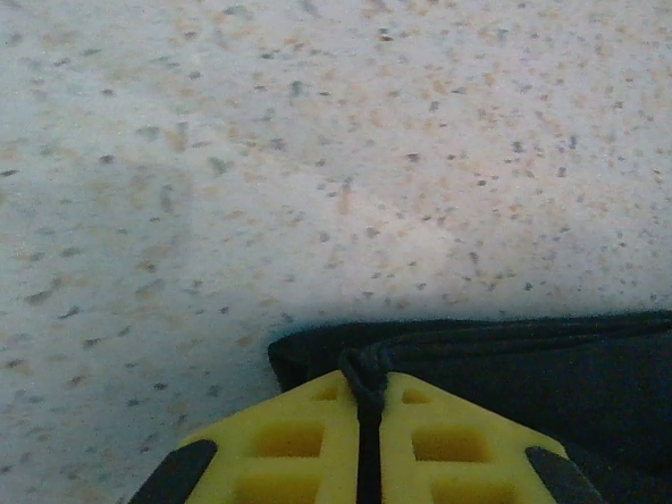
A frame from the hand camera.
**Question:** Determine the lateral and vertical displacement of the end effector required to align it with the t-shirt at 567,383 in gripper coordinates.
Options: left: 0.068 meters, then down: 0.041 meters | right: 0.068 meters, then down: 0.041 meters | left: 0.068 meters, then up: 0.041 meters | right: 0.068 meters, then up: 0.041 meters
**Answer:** right: 0.068 meters, then down: 0.041 meters

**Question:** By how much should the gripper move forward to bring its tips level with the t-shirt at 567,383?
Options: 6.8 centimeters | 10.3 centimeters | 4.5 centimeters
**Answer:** 4.5 centimeters

